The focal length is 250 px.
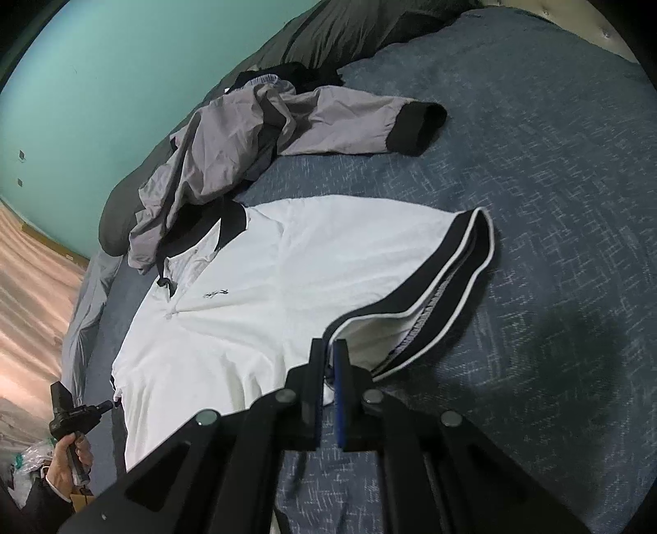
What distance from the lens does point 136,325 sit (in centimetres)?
40.6

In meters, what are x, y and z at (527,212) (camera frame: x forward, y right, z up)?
(0.133, 0.141, 0.050)

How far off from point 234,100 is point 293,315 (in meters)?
0.383

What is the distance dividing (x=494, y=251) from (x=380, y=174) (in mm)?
137

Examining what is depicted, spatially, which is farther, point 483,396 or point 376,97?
point 376,97

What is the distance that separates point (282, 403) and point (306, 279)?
0.464ft

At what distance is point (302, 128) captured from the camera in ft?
1.245

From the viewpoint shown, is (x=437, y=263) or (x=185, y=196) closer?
(x=437, y=263)

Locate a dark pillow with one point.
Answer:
[328,37]

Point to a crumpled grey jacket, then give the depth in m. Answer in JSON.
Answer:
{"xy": [230, 151], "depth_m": 0.356}

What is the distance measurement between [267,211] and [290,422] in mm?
264

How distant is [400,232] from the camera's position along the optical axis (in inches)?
7.17

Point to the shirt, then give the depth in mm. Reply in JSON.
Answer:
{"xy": [267, 287], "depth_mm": 232}

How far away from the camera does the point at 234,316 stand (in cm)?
24.6

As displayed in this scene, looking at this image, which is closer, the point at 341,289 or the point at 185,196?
the point at 341,289

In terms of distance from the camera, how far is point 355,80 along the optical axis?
416 mm

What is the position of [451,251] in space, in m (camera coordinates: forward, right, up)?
(0.140, 0.075, 0.019)

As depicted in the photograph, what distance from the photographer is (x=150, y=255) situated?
1.576ft

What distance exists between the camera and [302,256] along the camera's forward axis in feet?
0.738

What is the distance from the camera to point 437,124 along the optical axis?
21.7 cm
